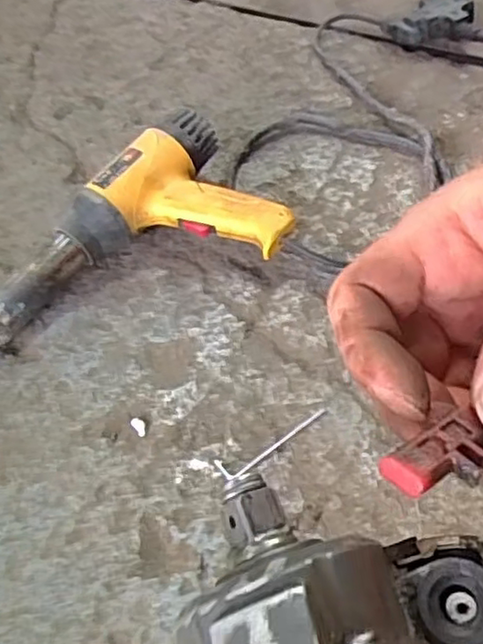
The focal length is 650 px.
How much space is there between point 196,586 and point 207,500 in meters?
0.05

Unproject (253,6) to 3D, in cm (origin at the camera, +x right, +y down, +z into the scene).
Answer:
(1.5, -40.7, 84.1)

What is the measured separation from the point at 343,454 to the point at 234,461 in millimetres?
75

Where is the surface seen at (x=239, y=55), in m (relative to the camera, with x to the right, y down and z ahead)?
(-0.002, -0.310, 0.759)

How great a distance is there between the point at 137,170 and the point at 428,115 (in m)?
0.33

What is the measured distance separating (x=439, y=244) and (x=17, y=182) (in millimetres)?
526

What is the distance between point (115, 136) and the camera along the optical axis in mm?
672

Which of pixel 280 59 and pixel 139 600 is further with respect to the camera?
pixel 280 59

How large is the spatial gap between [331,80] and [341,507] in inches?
19.25

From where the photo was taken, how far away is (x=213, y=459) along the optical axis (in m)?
0.45

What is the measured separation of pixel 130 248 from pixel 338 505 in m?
0.28

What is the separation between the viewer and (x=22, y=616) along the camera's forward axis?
0.39 metres

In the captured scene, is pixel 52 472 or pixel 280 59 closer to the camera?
pixel 52 472

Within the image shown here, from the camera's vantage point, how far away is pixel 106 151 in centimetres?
66.3

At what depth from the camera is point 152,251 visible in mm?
572

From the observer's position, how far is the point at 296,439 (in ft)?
1.50

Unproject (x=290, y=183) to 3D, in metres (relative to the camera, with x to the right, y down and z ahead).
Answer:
(0.046, -0.131, 0.618)

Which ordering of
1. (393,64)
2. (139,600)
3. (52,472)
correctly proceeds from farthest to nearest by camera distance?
(393,64) > (52,472) > (139,600)

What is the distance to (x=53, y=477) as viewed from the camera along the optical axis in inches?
17.58

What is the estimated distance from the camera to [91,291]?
0.55 metres

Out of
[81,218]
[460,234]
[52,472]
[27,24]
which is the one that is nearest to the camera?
[460,234]

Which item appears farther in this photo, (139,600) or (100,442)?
(100,442)

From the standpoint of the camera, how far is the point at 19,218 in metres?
0.60
